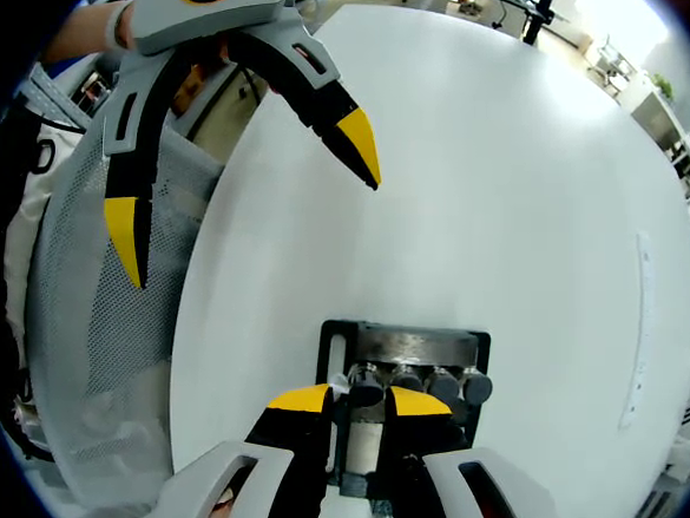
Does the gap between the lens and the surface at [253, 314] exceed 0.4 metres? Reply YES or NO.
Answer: NO
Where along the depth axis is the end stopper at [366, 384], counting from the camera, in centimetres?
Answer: 11.7 centimetres
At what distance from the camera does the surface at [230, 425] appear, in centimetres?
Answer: 17.6 centimetres
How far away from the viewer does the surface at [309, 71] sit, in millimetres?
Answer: 105 millimetres
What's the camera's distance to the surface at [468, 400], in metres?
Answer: 0.113 metres
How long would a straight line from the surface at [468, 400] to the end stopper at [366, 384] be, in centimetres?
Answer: 6.1 centimetres
